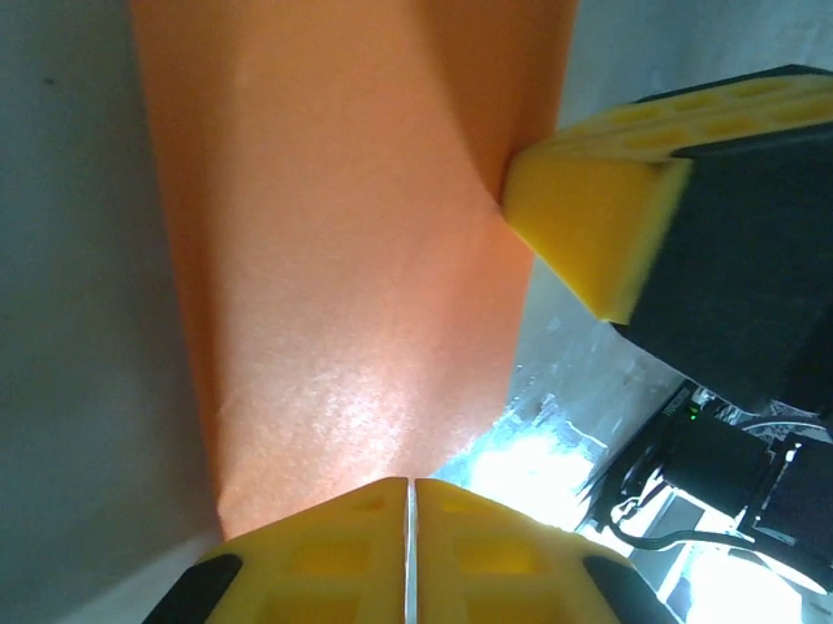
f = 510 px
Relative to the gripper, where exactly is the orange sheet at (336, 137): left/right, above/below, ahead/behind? You'd move 1.2 cm to the left, 6.2 cm up and 1.3 cm forward.
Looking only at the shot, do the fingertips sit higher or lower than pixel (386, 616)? The fingertips are higher in the shot.
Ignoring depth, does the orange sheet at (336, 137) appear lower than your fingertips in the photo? No.
